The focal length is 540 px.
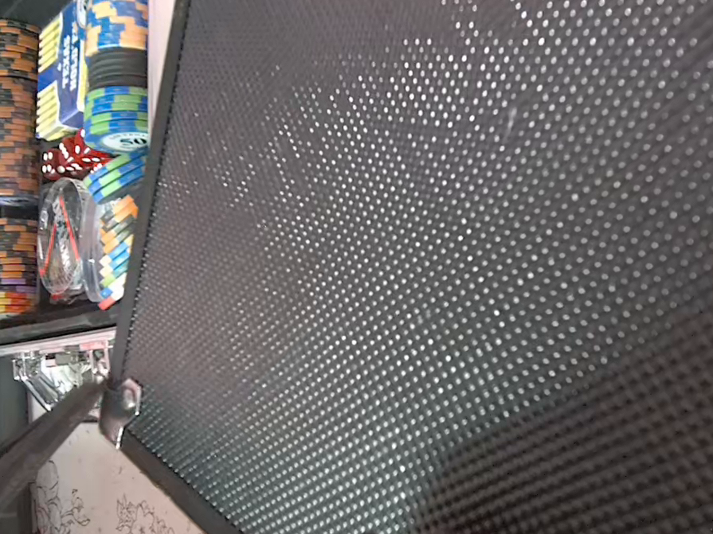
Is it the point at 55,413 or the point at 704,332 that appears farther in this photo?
the point at 55,413

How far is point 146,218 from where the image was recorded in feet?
0.577

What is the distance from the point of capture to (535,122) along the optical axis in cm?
8.9

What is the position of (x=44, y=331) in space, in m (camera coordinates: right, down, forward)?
(-0.152, 0.029, 0.279)

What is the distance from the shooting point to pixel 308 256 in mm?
125

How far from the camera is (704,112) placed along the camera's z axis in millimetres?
71

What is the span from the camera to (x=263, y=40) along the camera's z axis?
0.141m

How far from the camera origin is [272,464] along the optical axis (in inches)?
5.13

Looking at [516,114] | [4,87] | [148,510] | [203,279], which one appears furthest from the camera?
[4,87]

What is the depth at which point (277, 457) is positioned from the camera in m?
0.129

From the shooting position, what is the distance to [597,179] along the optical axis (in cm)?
8.1

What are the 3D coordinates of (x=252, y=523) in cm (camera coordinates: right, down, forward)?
(-2.4, 5.8, 13.3)

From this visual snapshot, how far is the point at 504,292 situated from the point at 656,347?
0.026m

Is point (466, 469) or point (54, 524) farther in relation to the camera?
point (54, 524)

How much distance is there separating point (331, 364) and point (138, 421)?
0.272 ft

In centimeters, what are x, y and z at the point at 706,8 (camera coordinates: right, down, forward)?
(5.0, -3.4, 7.2)

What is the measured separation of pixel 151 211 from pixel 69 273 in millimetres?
156

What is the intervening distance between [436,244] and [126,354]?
12.0cm

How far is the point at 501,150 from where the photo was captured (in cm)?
9.3

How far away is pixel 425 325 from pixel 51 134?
315mm

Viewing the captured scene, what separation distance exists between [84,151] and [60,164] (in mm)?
29

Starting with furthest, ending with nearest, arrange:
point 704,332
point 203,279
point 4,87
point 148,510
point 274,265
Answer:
point 4,87 → point 148,510 → point 203,279 → point 274,265 → point 704,332
